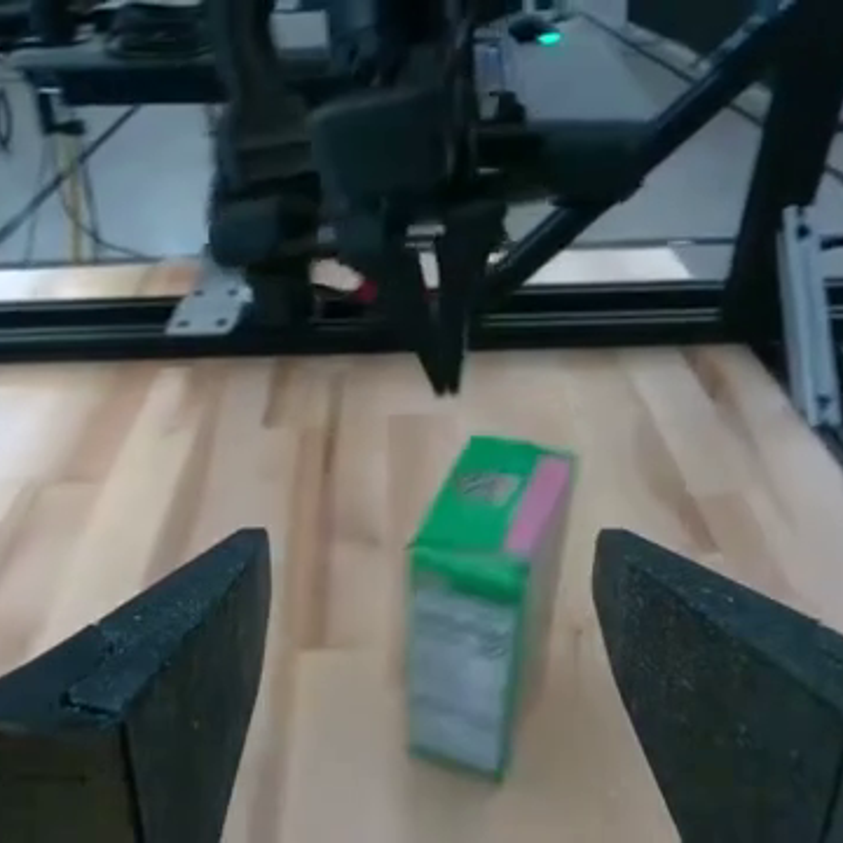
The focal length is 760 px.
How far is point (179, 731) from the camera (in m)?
0.070
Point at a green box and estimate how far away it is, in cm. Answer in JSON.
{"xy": [485, 549], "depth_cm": 24.6}
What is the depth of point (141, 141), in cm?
410.1
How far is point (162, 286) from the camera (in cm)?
68.4
